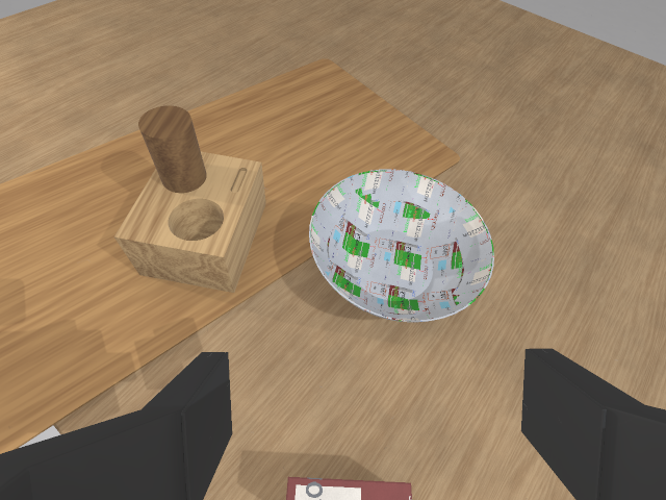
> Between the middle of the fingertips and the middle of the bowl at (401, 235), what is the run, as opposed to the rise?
roughly 7.1 inches
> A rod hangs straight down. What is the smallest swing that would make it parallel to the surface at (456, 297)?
roughly 40°
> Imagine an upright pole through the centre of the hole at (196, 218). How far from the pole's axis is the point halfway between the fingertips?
roughly 8.1 inches
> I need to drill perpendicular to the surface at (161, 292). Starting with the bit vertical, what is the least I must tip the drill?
roughly 0°
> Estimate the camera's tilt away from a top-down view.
roughly 34°
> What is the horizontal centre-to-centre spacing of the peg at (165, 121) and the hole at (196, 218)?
roughly 2.0 inches
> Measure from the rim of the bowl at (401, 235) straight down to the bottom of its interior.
roughly 1.8 inches
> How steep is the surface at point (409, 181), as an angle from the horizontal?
roughly 61°
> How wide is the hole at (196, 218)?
roughly 1.7 inches
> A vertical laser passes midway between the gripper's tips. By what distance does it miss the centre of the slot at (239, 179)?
roughly 9.2 inches
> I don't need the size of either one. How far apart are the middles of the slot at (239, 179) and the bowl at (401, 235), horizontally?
roughly 6.0 inches
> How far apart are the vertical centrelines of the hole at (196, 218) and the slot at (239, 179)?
roughly 2.1 inches
